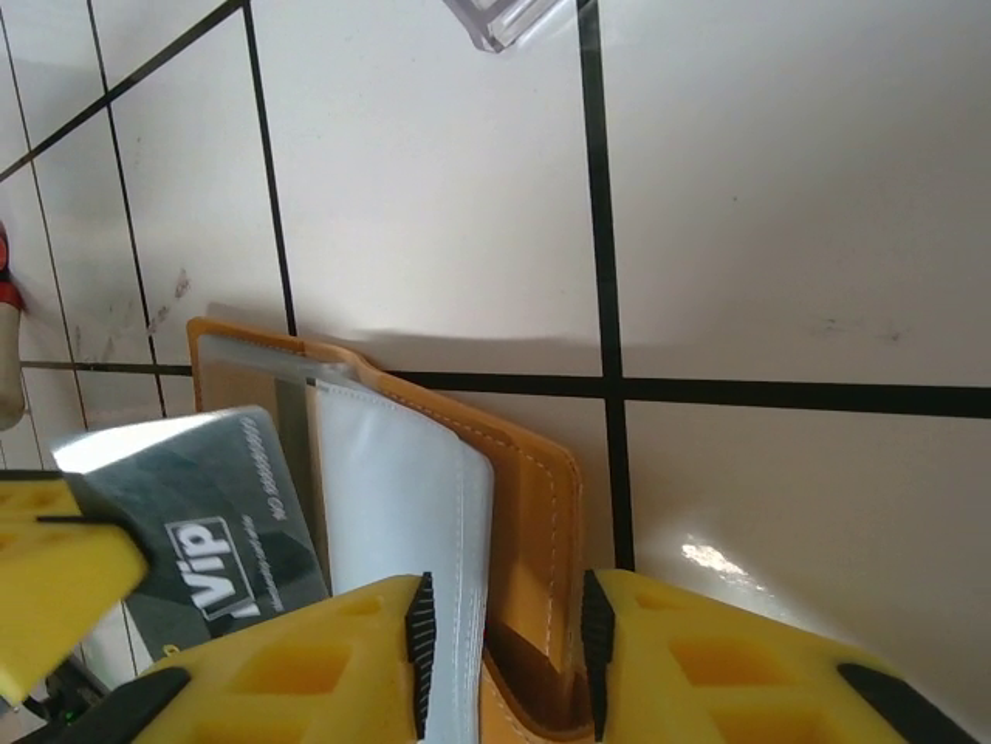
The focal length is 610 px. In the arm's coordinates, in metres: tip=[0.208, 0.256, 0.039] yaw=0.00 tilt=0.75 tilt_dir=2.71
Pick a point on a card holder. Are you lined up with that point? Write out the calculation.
Card holder: at (534, 512)
Where the gripper would land, going straight down: (608, 538)
Offset right in the image ≈ -0.012 m
Offset up in the image ≈ 0.004 m
Image right, in the arm's axes = (cos(yaw), sin(yaw)) = (cos(0.00), sin(0.00)) = (1.000, 0.000)
Image up, in the arm's axes = (-sin(yaw), cos(yaw)) = (0.000, 1.000)
Move = offset right × image right + offset up × image up = -0.012 × (1.000, 0.000) + 0.004 × (0.000, 1.000) = (-0.012, 0.004) m
New position = tip + move = (0.208, 0.256) + (-0.012, 0.004) = (0.196, 0.260) m
Length of the move = √((-0.012)² + 0.004²) = 0.013 m
Lined up (within 0.02 m)? 0.013 < 0.02, so yes
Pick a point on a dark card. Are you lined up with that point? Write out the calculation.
Dark card: at (202, 527)
Where the gripper would land, going straight down: (608, 538)
Offset right in the image ≈ -0.088 m
Offset up in the image ≈ -0.008 m
Image right, in the arm's axes = (cos(yaw), sin(yaw)) = (cos(0.00), sin(0.00)) = (1.000, 0.000)
Image up, in the arm's axes = (-sin(yaw), cos(yaw)) = (0.000, 1.000)
Move = offset right × image right + offset up × image up = -0.088 × (1.000, 0.000) + (-0.008) × (0.000, 1.000) = (-0.088, -0.008) m
New position = tip + move = (0.208, 0.256) + (-0.088, -0.008) = (0.120, 0.248) m
Length of the move = √((-0.088)² + (-0.008)²) = 0.088 m
Lined up (within 0.02 m)? 0.088 ≥ 0.02, so no
